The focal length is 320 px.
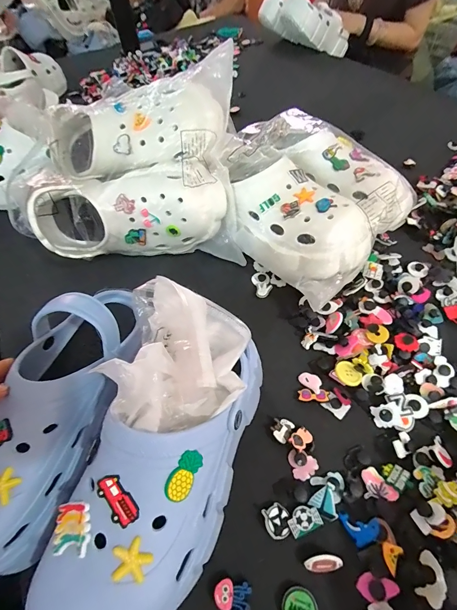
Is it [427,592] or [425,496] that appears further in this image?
[425,496]

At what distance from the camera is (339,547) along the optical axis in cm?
26.4

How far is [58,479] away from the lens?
26.2cm

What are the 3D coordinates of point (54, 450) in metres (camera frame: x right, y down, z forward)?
(-0.141, 0.118, 0.257)

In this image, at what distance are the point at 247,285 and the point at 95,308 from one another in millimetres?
221

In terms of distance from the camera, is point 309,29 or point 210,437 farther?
point 309,29

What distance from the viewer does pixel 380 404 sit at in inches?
12.77

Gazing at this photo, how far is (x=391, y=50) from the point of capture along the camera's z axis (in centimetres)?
103.3

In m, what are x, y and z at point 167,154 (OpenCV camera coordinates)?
(-0.080, -0.197, 0.414)

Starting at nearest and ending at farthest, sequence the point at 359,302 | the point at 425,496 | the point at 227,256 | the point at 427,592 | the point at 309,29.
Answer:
1. the point at 427,592
2. the point at 425,496
3. the point at 359,302
4. the point at 227,256
5. the point at 309,29

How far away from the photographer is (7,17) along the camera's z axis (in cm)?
140.9

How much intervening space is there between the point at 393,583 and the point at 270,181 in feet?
1.364

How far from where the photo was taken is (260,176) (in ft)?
1.363

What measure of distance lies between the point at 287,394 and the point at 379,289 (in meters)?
0.189

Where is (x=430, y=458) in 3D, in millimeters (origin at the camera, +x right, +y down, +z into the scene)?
(188, 143, 295)

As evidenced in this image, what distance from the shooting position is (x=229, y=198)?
0.440m

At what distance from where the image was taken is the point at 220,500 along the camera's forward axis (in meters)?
0.254

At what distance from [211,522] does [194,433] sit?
0.073 m

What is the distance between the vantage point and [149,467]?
22.0cm

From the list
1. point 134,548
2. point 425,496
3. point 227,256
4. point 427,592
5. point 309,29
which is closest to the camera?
point 134,548

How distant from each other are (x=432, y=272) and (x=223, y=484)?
1.231 ft

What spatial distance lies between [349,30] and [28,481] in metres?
1.318

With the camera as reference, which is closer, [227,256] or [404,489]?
[404,489]
